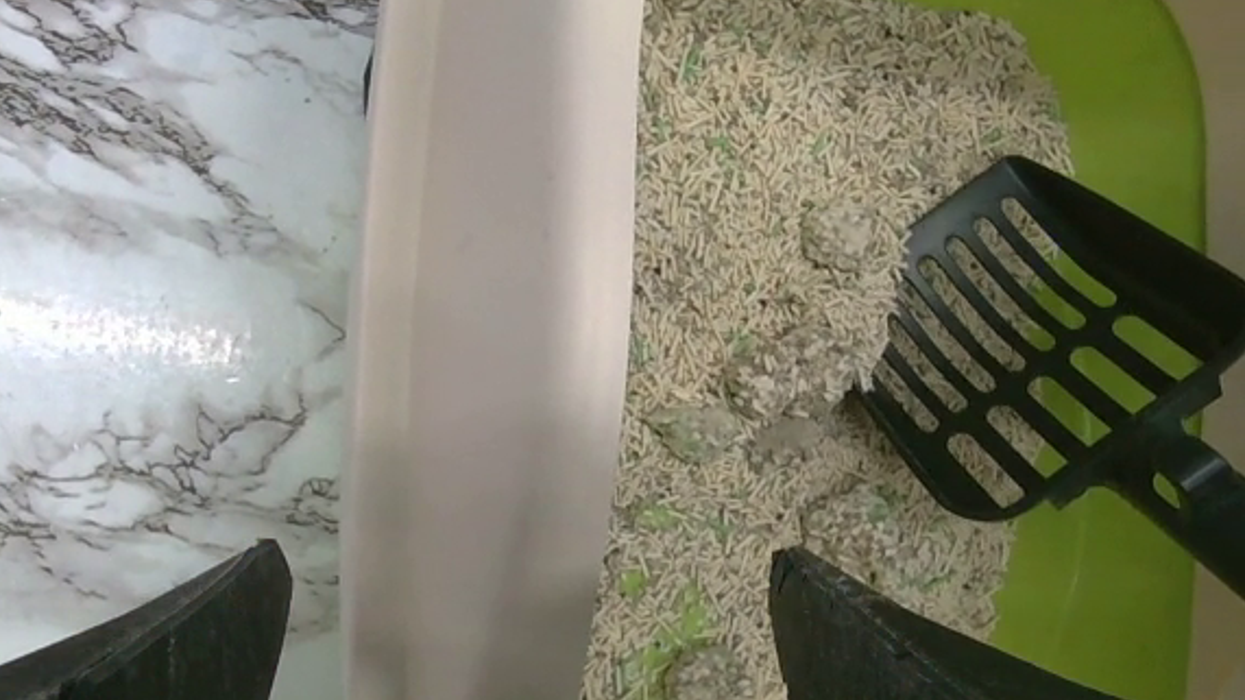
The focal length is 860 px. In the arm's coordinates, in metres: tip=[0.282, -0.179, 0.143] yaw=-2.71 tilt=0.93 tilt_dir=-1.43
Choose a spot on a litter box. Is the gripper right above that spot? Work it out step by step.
Litter box: at (491, 288)
Spot straight below the gripper: (525, 569)
Offset right in the image ≈ -0.003 m
Offset up in the image ≈ 0.050 m
Image right, in the arm's axes = (cos(yaw), sin(yaw)) = (cos(-2.71), sin(-2.71)) = (-0.908, -0.418)
Image up, in the arm's axes = (-sin(yaw), cos(yaw)) = (0.418, -0.908)
Move = offset right * image right + offset up * image up = -0.003 * (-0.908, -0.418) + 0.050 * (0.418, -0.908) = (0.024, -0.044) m
New position = tip + move = (0.282, -0.179) + (0.024, -0.044) = (0.306, -0.223) m
Length of the move = sqrt(0.024^2 + (-0.044)^2) = 0.050 m
Lined up (within 0.02 m)? 0.050 >= 0.02, so no
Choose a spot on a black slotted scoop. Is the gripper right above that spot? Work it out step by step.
Black slotted scoop: at (1062, 326)
Spot straight below the gripper: (525, 569)
Offset right in the image ≈ 0.202 m
Offset up in the image ≈ 0.062 m
Image right, in the arm's axes = (cos(yaw), sin(yaw)) = (cos(-2.71), sin(-2.71)) = (-0.908, -0.418)
Image up, in the arm's axes = (-sin(yaw), cos(yaw)) = (0.418, -0.908)
Move = offset right * image right + offset up * image up = 0.202 * (-0.908, -0.418) + 0.062 * (0.418, -0.908) = (-0.158, -0.141) m
New position = tip + move = (0.282, -0.179) + (-0.158, -0.141) = (0.124, -0.320) m
Length of the move = sqrt((-0.158)^2 + (-0.141)^2) = 0.212 m
Lined up (within 0.02 m)? 0.212 >= 0.02, so no
